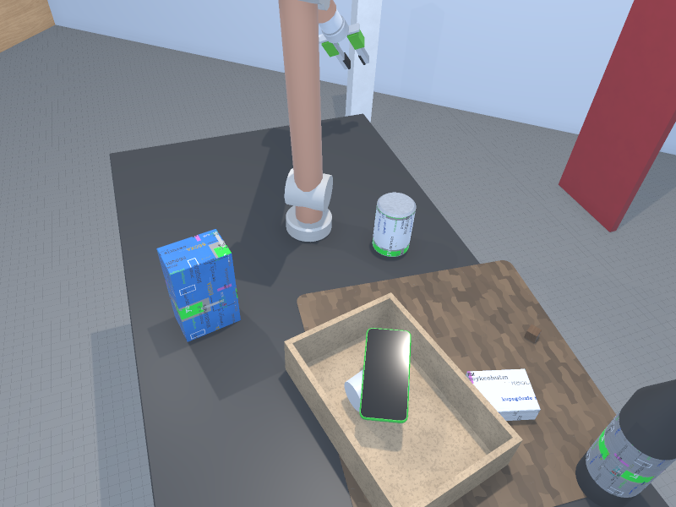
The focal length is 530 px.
what depth is the cube at (532, 333) at
Measure in inches. Answer in JSON.
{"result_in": 35.7}
Tell me which of the can at (393, 224) and the phone at (386, 376) is more distant from the lens. Answer in JSON.
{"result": "can"}
distance from camera to the box at (507, 392)? Measure in inches. Answer in JSON.
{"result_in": 31.9}
If I'm looking through this camera, how far away is the point at (406, 224)? Measure in inches. Answer in JSON.
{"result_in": 39.3}
What depth would a depth sensor at the camera report for the point at (477, 446)? Measure in inches. Answer in JSON.
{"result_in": 30.5}
How far back from the lens is the point at (433, 244)? Measure in inches. Answer in JSON.
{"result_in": 42.8}
Taking 220 in as the threshold, is the point at (396, 147) beyond it from the camera? Answer in JSON.
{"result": false}
Which one is more distant from the lens: the point at (88, 303) or the point at (422, 336)? Answer in JSON.
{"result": "point at (88, 303)"}
